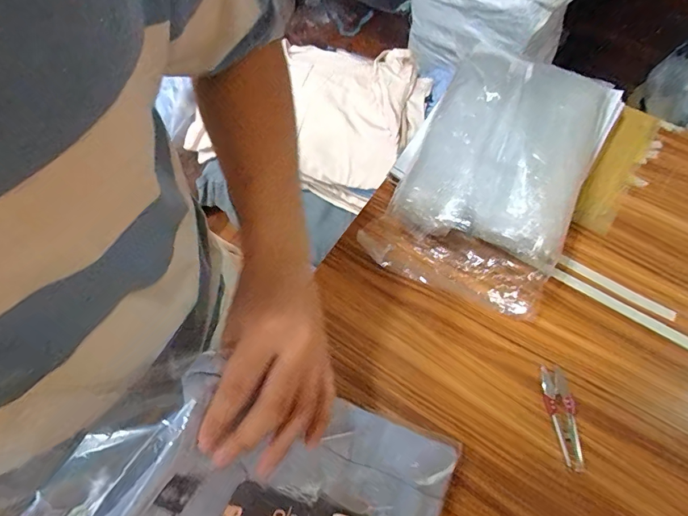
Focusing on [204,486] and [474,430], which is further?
[474,430]

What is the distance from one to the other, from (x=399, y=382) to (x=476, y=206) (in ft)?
0.674

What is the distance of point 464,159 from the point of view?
478 millimetres

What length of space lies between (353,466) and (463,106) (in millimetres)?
412

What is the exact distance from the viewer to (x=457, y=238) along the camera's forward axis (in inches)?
20.20

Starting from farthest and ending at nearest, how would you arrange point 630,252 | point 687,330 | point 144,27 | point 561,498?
1. point 630,252
2. point 687,330
3. point 561,498
4. point 144,27

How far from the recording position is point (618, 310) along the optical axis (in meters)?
0.474

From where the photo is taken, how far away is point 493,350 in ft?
1.513

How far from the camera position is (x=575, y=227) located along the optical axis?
0.519 m

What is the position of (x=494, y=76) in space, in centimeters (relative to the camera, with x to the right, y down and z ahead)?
(17.6, -21.2, 50.2)

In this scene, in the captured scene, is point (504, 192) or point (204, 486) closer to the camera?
point (204, 486)

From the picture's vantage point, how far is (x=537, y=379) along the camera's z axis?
1.459ft

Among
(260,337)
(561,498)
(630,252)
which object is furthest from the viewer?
(630,252)

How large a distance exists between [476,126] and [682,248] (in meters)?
0.278

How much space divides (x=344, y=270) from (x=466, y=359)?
0.552 feet

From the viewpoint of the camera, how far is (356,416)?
0.359 m

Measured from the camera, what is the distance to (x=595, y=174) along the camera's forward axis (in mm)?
552

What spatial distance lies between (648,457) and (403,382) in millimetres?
241

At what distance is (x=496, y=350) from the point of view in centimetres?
46.1

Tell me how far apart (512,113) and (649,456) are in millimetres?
380

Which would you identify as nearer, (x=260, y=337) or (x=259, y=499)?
(x=260, y=337)

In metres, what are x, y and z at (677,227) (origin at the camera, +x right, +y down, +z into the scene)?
(0.396, -0.036, 0.510)

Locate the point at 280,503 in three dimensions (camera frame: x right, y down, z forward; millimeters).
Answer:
(-50, 194, 340)
